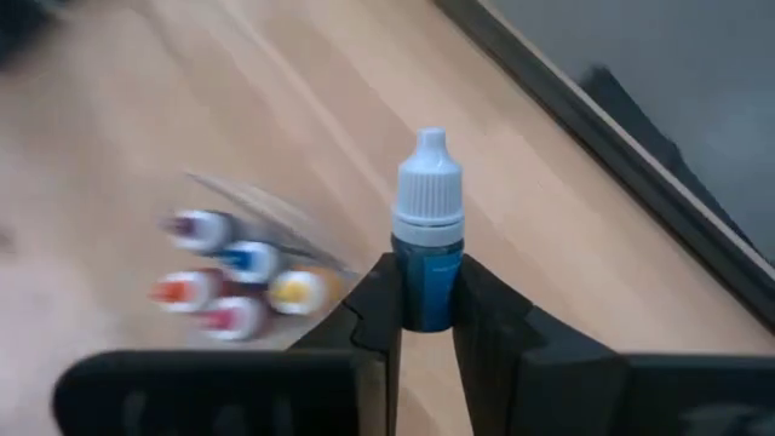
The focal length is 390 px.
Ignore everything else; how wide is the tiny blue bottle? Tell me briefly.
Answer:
The tiny blue bottle is roughly 1.7 cm across.
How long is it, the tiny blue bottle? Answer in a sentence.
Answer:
Lengthwise, the tiny blue bottle comes in at around 4.9 cm.
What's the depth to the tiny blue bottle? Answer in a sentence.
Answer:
The distance from the camera to the tiny blue bottle comes out to 9.1 cm.
